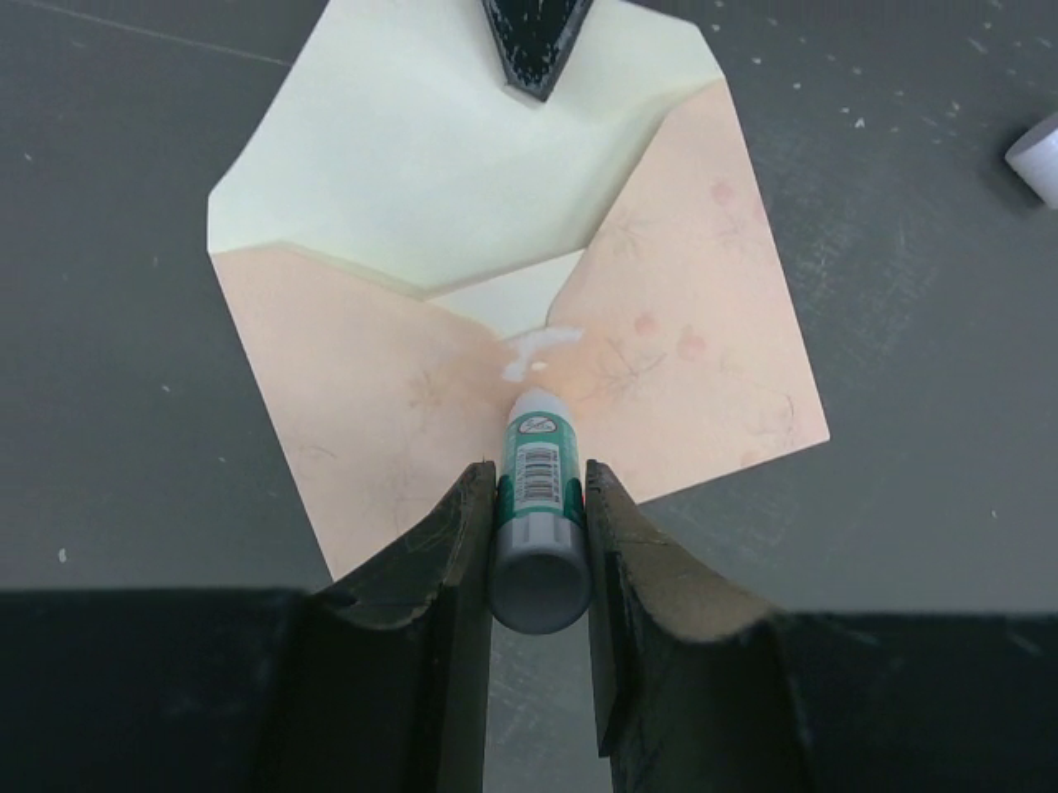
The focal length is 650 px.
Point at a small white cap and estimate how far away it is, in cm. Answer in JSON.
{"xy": [1034, 156], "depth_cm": 18.2}
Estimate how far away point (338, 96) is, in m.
0.19
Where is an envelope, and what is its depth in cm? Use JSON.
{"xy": [438, 243], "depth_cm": 19.5}
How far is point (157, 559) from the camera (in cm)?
20.2
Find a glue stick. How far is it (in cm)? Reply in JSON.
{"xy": [541, 577], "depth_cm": 11.6}
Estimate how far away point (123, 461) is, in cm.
20.0
